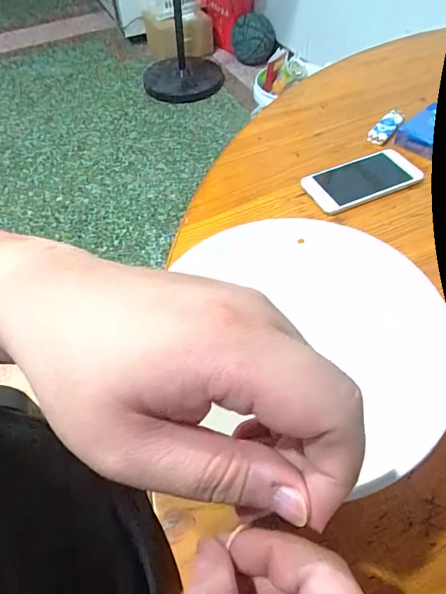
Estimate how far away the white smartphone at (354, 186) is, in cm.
47.4
